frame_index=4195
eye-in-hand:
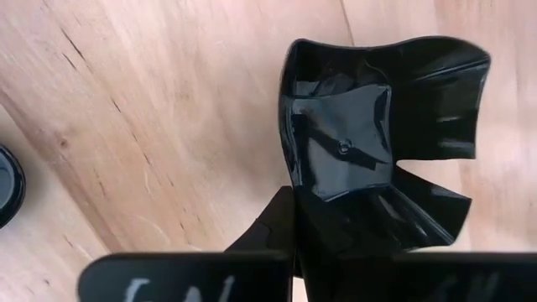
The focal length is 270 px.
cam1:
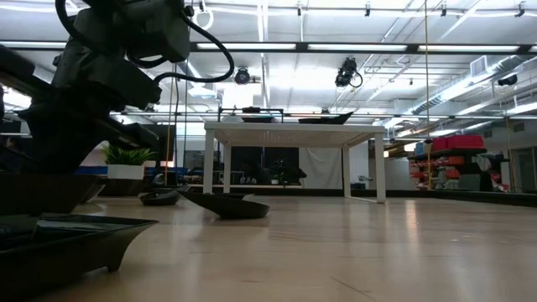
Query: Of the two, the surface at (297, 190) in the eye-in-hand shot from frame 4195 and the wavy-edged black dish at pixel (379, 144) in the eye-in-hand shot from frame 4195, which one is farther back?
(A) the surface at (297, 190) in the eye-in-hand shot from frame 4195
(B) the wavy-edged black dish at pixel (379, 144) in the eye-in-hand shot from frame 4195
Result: B
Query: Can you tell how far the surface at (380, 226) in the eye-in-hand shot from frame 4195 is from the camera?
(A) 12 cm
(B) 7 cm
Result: A
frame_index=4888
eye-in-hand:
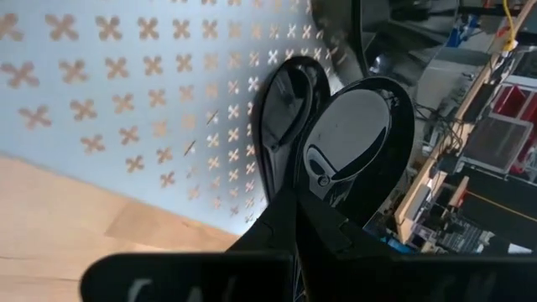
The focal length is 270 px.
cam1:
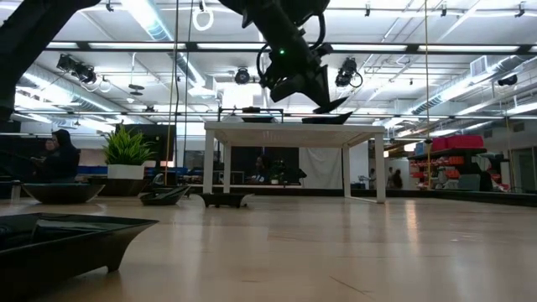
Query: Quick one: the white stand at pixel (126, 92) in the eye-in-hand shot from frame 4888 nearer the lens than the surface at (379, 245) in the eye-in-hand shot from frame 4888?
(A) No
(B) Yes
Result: A
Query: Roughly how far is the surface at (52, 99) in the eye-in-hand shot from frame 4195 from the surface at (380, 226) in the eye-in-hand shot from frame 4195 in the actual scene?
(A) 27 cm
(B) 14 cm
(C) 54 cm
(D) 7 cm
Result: B
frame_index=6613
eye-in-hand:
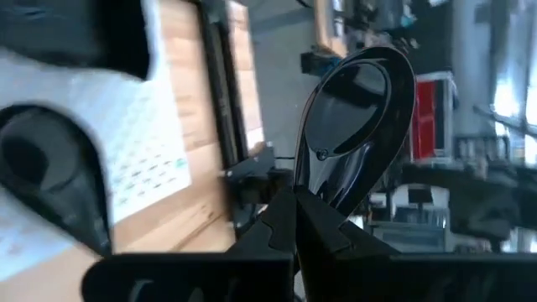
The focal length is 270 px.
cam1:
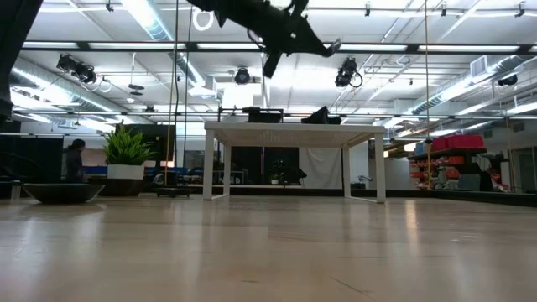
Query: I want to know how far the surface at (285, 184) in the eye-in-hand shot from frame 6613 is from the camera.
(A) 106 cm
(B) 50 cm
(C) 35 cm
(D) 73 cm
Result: B
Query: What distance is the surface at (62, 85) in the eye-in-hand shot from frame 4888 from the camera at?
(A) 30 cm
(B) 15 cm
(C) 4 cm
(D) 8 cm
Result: D
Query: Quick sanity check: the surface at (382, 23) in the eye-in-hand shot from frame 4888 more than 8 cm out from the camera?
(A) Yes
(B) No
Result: A
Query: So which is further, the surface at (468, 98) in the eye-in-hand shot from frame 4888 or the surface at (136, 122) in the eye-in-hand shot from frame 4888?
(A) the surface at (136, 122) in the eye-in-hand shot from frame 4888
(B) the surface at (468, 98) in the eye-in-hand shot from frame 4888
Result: B
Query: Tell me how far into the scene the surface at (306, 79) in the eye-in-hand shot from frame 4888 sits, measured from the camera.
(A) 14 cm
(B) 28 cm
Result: A
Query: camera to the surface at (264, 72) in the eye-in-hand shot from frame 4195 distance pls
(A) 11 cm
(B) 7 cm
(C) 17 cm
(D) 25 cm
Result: A
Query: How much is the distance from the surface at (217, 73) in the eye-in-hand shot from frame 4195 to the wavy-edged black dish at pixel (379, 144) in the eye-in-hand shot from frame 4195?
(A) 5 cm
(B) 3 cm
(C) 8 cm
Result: C
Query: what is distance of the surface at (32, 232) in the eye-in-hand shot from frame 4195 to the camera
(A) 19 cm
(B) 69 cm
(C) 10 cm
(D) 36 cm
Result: C
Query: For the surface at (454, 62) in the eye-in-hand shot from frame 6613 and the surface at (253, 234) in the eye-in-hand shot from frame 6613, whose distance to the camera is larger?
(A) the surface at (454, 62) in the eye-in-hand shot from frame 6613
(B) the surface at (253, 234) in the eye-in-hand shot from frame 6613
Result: A
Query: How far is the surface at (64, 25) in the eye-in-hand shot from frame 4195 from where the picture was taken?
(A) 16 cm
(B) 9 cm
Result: B
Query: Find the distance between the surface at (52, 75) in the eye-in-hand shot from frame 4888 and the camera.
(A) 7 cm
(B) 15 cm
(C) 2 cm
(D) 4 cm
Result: A
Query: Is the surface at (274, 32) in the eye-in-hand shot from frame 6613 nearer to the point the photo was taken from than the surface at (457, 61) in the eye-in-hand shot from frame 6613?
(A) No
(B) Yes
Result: B
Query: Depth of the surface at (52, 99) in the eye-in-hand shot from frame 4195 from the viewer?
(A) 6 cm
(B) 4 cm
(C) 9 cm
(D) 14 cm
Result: C
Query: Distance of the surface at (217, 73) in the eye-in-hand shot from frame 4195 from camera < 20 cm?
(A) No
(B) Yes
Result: B
